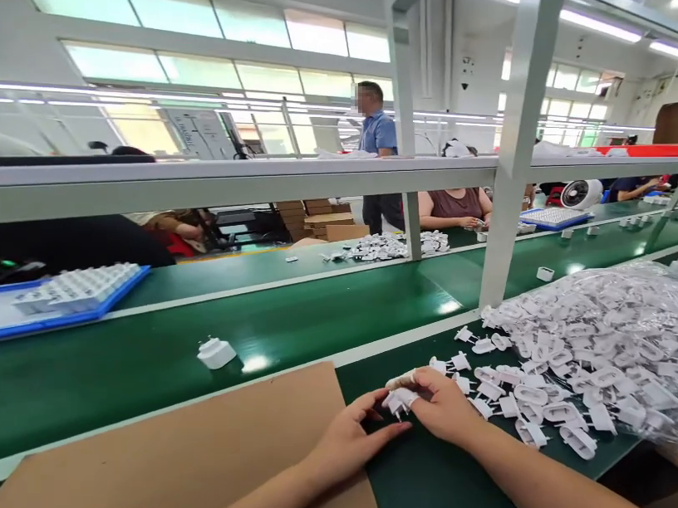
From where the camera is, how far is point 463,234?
3.765 feet

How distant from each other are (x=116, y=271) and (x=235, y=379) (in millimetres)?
686

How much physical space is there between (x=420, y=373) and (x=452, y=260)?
68.5 centimetres

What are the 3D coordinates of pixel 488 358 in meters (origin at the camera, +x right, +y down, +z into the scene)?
(0.276, 0.269, 0.425)

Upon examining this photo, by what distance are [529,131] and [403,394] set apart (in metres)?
0.54

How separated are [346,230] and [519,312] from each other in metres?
1.52

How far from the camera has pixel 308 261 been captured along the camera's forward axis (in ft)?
3.70

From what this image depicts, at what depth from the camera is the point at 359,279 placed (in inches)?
33.80

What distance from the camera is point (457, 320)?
1.781ft

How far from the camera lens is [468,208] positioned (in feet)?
4.20

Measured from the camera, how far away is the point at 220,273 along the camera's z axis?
116.9 centimetres

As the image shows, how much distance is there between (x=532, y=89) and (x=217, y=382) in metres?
0.85

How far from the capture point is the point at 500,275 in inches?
19.00

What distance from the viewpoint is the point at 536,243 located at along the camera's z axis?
1.11 metres

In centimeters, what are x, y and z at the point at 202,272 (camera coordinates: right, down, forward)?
(-46.0, 9.5, 118.2)

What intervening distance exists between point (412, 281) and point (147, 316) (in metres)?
0.67

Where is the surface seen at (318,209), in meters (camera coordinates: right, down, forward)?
(-0.193, -0.687, 3.415)

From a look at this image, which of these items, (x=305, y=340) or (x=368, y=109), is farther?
(x=368, y=109)

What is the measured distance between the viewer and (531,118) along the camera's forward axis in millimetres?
320
